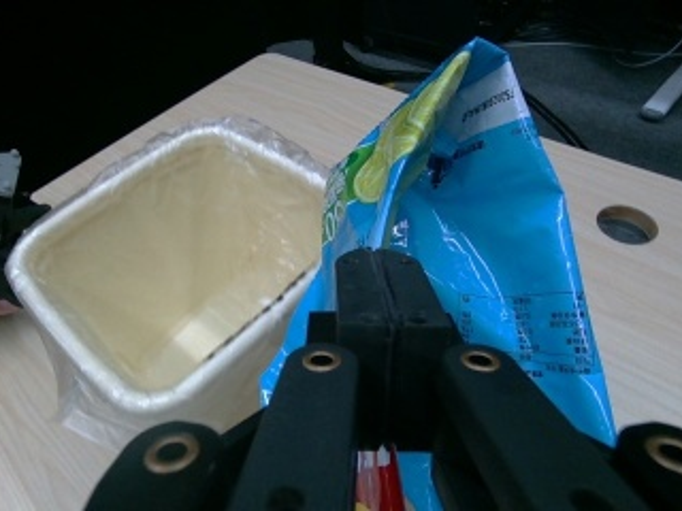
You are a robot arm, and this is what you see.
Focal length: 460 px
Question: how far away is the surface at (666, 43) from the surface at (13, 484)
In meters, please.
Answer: 2.300 meters

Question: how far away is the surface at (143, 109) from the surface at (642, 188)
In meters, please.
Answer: 1.313 meters

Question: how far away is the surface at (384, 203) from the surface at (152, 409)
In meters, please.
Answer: 0.130 meters

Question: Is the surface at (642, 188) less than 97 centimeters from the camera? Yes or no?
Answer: yes

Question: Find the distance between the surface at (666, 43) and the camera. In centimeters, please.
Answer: 178.5 centimeters

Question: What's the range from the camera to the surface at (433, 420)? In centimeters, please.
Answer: 8.0 centimeters

